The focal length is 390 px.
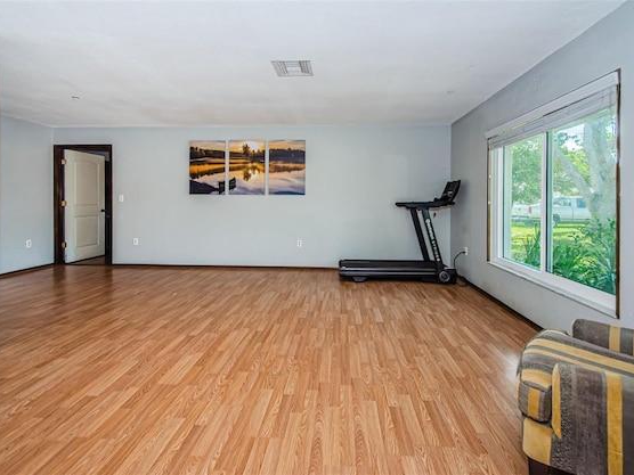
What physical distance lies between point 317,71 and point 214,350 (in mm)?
2618

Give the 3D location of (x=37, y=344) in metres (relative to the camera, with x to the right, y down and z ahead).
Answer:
(-2.11, 0.81, 3.00)

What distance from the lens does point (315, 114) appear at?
5435mm

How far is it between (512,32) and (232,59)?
2.23m

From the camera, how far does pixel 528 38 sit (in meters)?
2.91

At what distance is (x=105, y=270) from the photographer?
6271 mm

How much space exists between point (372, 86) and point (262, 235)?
319 centimetres

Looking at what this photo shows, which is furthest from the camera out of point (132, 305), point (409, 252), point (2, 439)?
point (409, 252)

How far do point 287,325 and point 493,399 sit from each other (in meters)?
1.84

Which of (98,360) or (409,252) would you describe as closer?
(98,360)

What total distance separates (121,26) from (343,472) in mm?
3120

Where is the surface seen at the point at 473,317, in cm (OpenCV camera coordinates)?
(152, 77, 378)

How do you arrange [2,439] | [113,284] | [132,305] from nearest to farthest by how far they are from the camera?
1. [2,439]
2. [132,305]
3. [113,284]

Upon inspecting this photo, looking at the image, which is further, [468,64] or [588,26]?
[468,64]

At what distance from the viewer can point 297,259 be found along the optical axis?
6.44 metres

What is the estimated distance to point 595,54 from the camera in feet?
8.66

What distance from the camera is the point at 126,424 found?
191 centimetres

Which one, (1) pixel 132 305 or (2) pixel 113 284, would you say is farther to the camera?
(2) pixel 113 284

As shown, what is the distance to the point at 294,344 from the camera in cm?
302

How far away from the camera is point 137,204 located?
6.61m

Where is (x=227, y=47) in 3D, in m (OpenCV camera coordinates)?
(-0.71, -1.51, 3.14)

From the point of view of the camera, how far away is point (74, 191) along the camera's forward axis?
6849 millimetres

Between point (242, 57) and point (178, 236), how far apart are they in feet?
12.9
